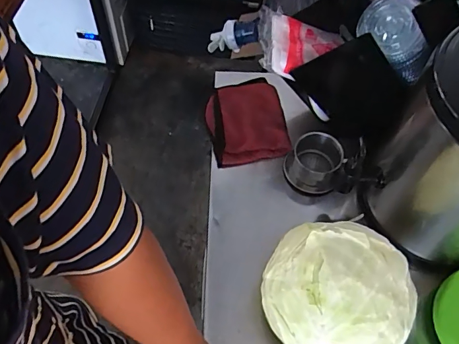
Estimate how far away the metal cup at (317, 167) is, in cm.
66.9
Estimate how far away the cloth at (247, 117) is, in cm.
72.2
